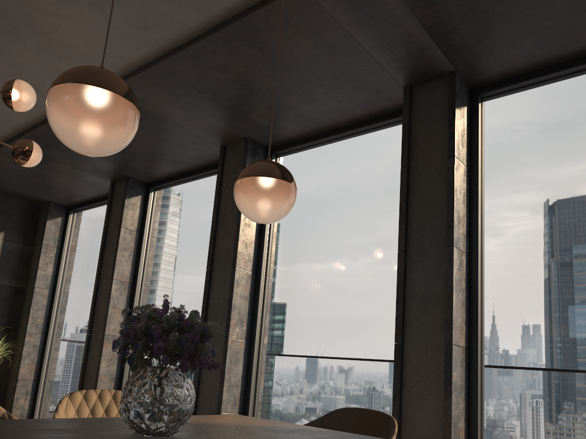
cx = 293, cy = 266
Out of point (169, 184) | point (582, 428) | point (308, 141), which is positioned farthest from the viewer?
point (169, 184)

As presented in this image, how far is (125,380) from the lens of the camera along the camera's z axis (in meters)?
5.48

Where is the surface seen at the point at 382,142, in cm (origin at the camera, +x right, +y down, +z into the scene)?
(70, -97, 397)

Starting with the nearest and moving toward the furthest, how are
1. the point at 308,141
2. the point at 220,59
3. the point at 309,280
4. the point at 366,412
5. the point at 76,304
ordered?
the point at 366,412, the point at 220,59, the point at 309,280, the point at 308,141, the point at 76,304

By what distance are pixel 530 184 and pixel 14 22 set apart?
348 cm

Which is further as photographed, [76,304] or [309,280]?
[76,304]

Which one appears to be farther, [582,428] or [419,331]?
[419,331]

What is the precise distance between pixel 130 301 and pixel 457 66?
4110mm

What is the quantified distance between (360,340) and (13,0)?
3.16 metres

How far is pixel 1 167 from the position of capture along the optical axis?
5.81m

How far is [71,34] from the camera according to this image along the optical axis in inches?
132

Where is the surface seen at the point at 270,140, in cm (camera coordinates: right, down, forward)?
(-9, -49, 195)

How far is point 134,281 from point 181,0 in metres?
3.44

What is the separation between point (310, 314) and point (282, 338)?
337mm

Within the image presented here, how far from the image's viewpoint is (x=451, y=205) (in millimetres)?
3169

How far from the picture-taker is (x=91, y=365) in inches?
216

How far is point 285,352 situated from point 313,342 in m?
0.30

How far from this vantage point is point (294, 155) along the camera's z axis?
15.0 feet

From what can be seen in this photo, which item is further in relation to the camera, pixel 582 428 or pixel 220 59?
pixel 220 59

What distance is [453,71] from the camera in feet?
11.0

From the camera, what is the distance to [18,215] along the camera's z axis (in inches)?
274

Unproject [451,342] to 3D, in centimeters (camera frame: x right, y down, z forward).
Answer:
(94, 45, 299)

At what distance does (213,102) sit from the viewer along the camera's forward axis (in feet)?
13.1
